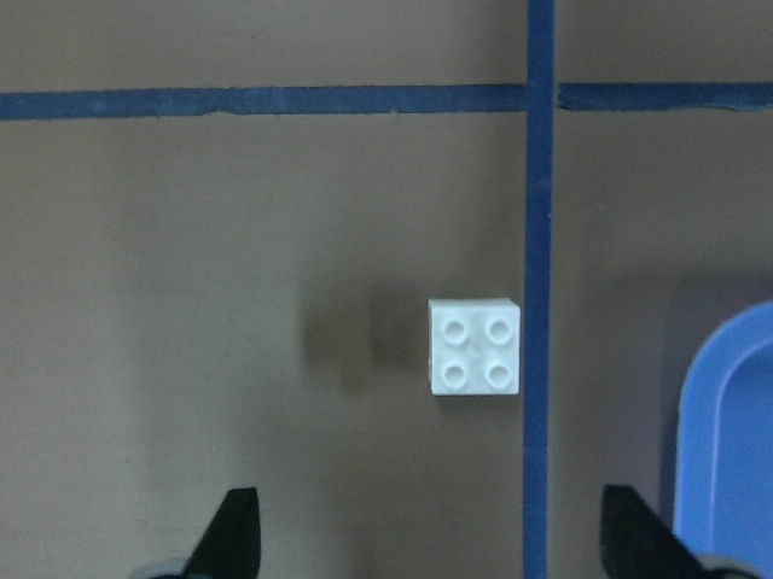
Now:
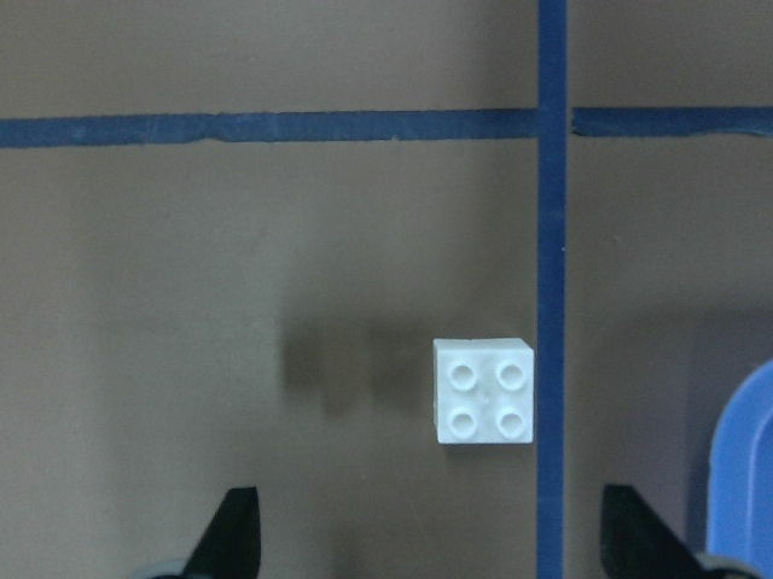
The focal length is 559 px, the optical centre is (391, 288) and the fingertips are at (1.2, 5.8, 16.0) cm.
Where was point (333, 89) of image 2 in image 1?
[336, 65]
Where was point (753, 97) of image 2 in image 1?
[729, 73]
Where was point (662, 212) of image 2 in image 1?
[642, 182]
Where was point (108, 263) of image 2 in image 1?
[127, 227]
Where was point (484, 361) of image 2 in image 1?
[475, 317]
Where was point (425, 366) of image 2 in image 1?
[422, 325]
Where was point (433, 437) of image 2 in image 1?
[428, 389]
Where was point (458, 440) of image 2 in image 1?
[450, 391]
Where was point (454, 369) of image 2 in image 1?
[447, 325]
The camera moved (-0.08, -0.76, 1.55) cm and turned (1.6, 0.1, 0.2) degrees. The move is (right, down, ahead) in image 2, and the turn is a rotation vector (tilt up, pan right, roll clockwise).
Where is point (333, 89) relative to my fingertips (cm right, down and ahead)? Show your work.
Match in image 1: (336, 65)
Lens distortion: small
Corrected for the turn = (336, 65) rotated by (-1.6, -0.1, -0.2) degrees = (335, 83)
Shift in y = 83 - 89 = -6 px, too small to triangulate
Depth: about 18.8 cm
Right of the camera = (x - centre x) * depth / focal length = (333 - 391) * 18.8 / 559 = -2.0 cm
Down from the camera = (y - centre y) * depth / focal length = (89 - 288) * 18.8 / 559 = -6.7 cm
Offset = (right, down, depth) - fingertips = (-2.0, -6.7, 18.8) - (1.2, 5.8, 16.0) = (-3.2, -12.5, 2.8) cm
Between the fingers? no
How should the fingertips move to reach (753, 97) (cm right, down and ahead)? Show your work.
Match in image 1: (729, 73)
Lens distortion: small
Corrected for the turn = (729, 73) rotated by (-1.6, -0.1, -0.2) degrees = (723, 90)
Shift in x = 723 - 753 = -30 px
Pixels from centre = 723 - 391 = 332 px
Depth = (focal length * move right - pixels from centre * move ahead) / shift = (559 * (-0.08) - 332 * 1.55) / (-30) = (-44.72 - 514.6) / (-30) = -559.32 / (-30) = 18.6 cm
Right of the camera = (x - centre x) * depth / focal length = (753 - 391) * 18.6 / 559 = 12.0 cm
Down from the camera = (y - centre y) * depth / focal length = (97 - 288) * 18.6 / 559 = -6.4 cm
Offset = (right, down, depth) - fingertips = (12.0, -6.4, 18.6) - (1.2, 5.8, 16.0) = (10.8, -12.2, 2.6) cm
Between the fingers? no
